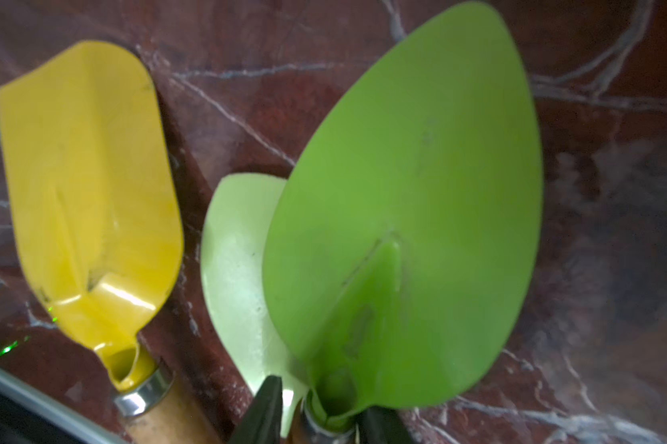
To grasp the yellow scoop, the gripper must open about 5.6 cm.
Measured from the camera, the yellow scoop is 8.2 cm away.
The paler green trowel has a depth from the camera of 9.9 cm.
